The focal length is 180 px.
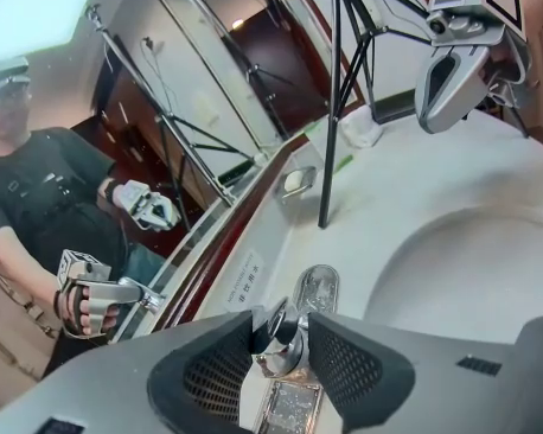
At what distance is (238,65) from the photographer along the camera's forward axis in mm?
611

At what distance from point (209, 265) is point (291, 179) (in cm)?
22.5

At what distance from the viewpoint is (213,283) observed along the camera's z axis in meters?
0.205

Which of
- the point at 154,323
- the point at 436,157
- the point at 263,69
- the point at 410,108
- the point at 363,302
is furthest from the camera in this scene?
the point at 263,69

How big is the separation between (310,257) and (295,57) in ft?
2.527

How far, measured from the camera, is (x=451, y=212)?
194 millimetres

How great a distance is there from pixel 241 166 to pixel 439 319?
90.3 cm

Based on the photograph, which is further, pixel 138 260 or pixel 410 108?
pixel 138 260

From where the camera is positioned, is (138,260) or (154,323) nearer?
(154,323)

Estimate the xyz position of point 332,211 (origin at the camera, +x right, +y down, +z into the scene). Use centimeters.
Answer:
(12.6, -1.2, 35.7)

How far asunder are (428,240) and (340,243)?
5.27 inches

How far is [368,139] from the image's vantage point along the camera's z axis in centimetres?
49.7

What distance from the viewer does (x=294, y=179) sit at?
1.141 feet

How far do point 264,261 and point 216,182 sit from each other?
266 mm

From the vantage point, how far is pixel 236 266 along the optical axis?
0.246 m

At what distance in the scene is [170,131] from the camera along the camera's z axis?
0.497m

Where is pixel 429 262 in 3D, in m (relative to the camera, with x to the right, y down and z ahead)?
(0.203, 0.058, 0.178)

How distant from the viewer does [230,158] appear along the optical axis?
878 millimetres

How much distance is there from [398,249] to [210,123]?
874 millimetres

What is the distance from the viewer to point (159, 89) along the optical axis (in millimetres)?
698

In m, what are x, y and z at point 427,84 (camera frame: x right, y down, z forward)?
(0.165, -0.146, 0.128)

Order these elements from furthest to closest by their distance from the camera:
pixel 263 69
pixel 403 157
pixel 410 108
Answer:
pixel 263 69, pixel 410 108, pixel 403 157

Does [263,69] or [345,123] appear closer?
[345,123]
